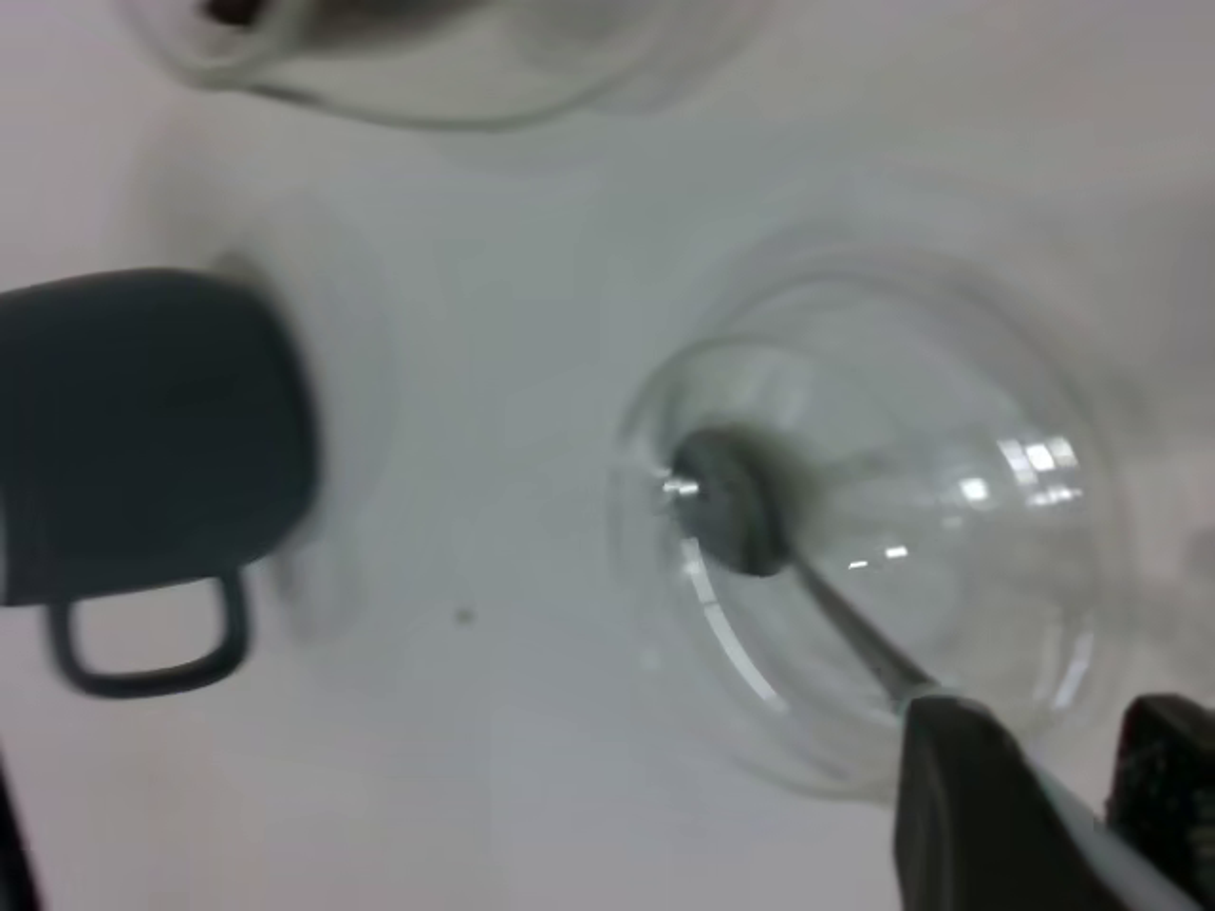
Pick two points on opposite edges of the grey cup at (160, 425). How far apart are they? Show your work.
Physical span ≈ 12.6 cm
Endpoints: (160, 270), (160, 695)
Apparent span = 695 - 270 = 425 px
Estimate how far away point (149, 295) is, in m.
0.321
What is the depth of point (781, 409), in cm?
20.1
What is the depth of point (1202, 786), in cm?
11.1
